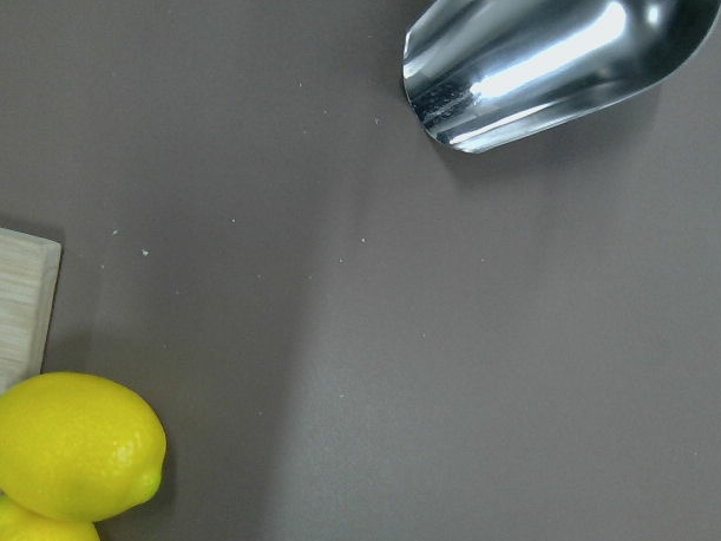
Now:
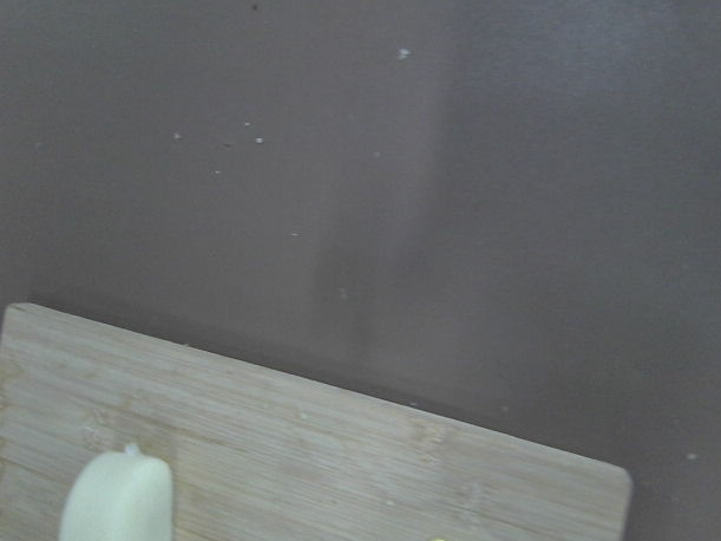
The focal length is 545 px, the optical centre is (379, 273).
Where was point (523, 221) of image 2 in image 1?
out of view
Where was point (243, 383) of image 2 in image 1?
out of view
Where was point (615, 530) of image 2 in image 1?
[34, 287]
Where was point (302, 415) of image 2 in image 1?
out of view
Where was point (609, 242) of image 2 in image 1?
[53, 47]
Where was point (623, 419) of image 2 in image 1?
[63, 203]
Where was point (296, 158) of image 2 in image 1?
out of view
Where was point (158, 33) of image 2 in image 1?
out of view
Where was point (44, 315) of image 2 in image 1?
out of view
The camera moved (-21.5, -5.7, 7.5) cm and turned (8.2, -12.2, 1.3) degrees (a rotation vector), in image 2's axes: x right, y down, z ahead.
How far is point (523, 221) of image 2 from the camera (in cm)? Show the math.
Same point in image 1: out of view, so can't triangulate
Depth by eye ≈ 26.3 cm
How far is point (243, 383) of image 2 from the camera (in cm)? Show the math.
Same point in image 1: out of view, so can't triangulate
Depth by eye ≈ 27.3 cm
